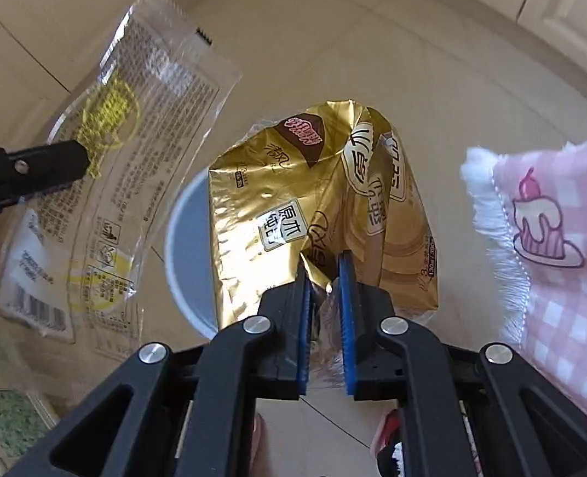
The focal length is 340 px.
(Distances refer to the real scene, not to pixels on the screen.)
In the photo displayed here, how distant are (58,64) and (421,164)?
0.928 metres

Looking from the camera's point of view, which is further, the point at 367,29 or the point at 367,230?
the point at 367,29

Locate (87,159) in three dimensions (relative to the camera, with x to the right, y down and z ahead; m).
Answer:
(-0.104, -0.034, 0.143)

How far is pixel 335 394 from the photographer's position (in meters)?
0.570

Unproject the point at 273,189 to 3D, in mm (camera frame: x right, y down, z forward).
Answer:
(-9, -23, 158)

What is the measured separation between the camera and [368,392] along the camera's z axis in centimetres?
7.1

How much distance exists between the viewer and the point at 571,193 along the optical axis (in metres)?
0.107

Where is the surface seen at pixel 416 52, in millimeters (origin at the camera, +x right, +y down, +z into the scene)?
(289, -433, 672)

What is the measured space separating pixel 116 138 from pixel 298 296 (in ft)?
0.449

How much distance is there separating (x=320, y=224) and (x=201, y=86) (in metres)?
0.125

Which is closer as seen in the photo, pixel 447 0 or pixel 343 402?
pixel 343 402

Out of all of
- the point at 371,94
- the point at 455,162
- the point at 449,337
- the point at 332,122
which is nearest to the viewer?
the point at 332,122

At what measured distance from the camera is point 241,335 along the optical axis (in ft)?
0.273

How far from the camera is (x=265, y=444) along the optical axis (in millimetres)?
572

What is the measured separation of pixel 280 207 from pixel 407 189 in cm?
6.4

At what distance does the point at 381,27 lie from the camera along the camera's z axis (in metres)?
0.703

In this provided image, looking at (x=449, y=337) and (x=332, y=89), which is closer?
(x=449, y=337)

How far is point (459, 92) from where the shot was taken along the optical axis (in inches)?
24.99

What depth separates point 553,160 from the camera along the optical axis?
11.6 centimetres

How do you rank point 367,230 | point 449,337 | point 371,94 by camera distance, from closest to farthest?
point 367,230 < point 449,337 < point 371,94

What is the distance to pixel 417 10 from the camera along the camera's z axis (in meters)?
0.696

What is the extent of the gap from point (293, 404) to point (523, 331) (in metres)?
0.499

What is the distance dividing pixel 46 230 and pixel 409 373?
17.3 cm
